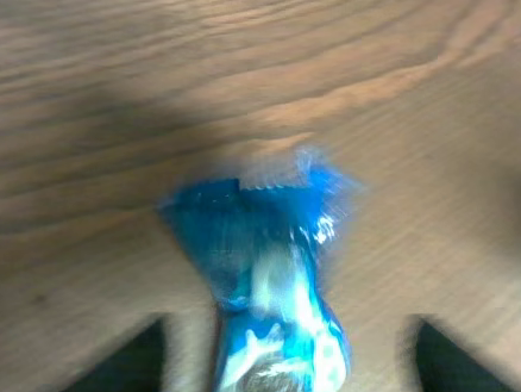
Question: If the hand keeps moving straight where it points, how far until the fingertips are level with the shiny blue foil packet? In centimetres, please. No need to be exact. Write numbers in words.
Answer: Nine centimetres.

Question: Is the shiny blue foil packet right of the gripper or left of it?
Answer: Left.

